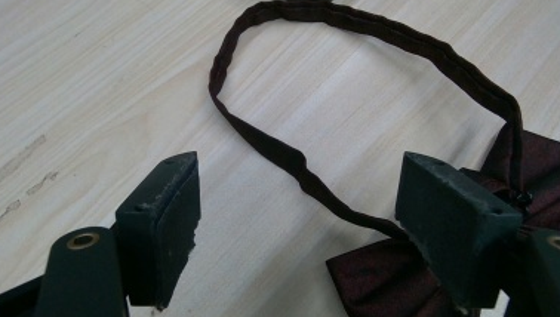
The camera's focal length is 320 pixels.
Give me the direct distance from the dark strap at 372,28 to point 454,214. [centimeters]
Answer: About 13.9 centimeters.
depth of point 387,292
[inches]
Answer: About 5.1 inches.
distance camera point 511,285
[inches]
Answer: About 2.7 inches.
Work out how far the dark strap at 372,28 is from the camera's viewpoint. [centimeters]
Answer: About 18.5 centimeters.
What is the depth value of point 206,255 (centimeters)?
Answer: About 14.8 centimeters.
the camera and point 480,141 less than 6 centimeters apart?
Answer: Nope.
